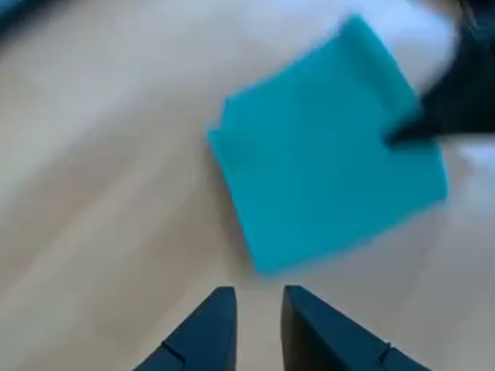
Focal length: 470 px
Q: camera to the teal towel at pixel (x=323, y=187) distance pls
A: About 0.340 m.
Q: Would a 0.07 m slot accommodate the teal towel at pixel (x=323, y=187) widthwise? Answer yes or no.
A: No.
